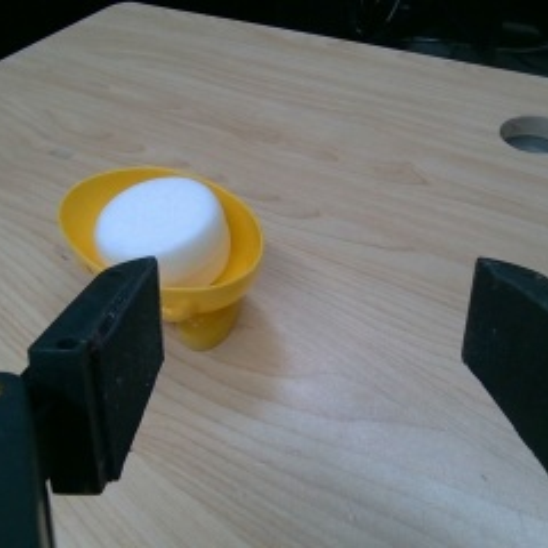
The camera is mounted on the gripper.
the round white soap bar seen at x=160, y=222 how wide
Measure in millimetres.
It measures about 64mm.
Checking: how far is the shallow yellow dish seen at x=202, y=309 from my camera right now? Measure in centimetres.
23.0cm from the camera.
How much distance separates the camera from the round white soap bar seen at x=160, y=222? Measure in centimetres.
Approximately 23.7cm.
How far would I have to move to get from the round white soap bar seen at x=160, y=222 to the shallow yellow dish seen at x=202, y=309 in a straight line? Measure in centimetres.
4.6cm or so.
